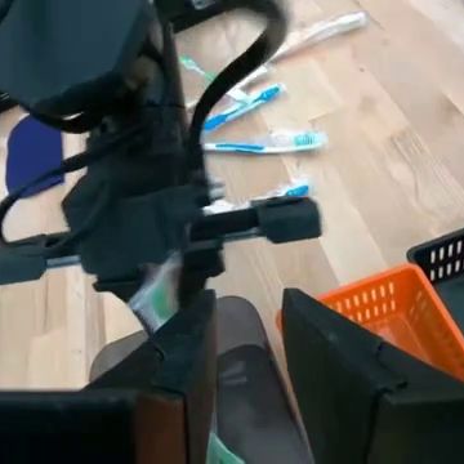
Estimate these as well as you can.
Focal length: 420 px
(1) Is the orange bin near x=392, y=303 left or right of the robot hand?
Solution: right
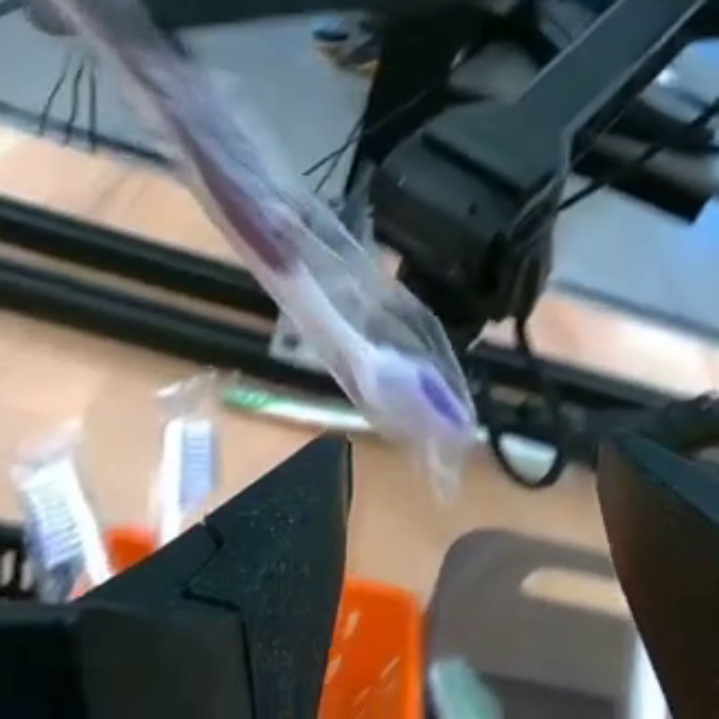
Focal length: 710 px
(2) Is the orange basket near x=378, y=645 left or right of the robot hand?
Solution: left
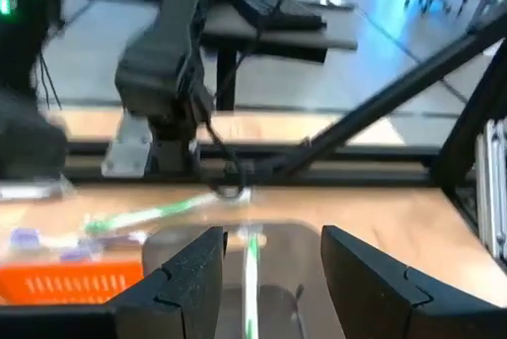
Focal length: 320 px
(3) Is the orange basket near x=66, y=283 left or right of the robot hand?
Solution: left
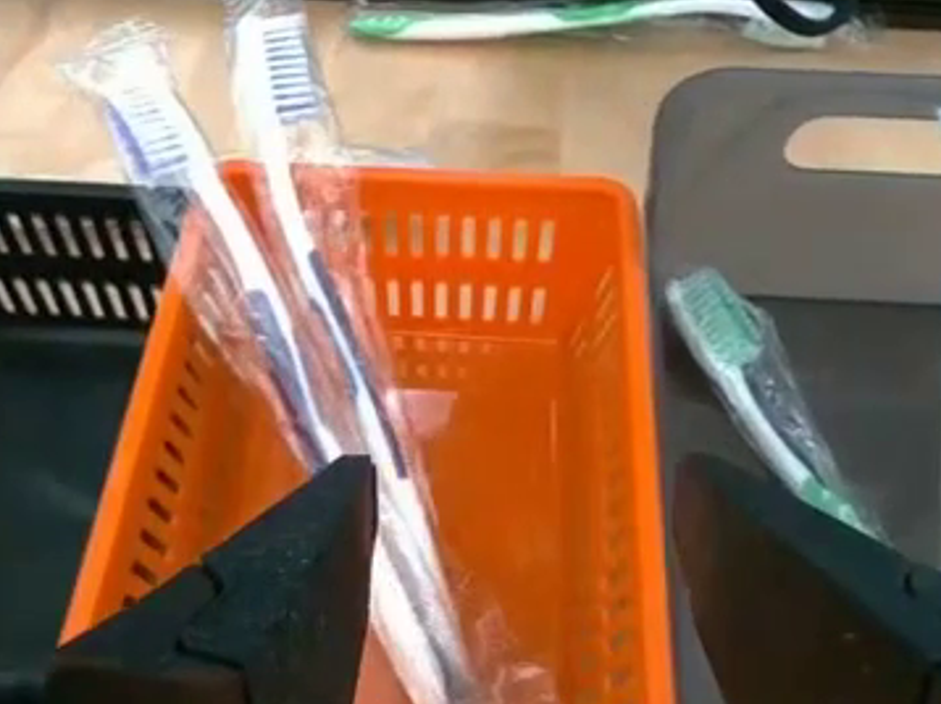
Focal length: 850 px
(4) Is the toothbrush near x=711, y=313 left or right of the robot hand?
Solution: right
